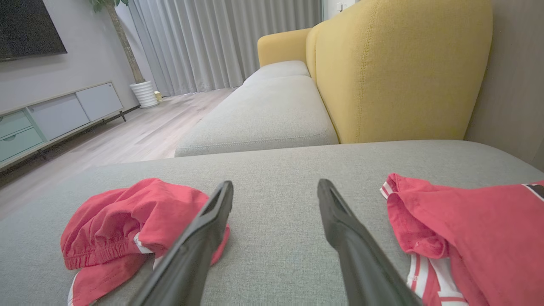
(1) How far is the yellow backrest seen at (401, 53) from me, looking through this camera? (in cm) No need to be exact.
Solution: 44cm
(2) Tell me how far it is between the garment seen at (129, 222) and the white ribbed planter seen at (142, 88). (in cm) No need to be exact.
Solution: 362cm
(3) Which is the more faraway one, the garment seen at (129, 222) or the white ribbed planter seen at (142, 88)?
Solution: the white ribbed planter
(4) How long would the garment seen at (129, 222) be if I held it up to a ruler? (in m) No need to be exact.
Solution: 0.18m
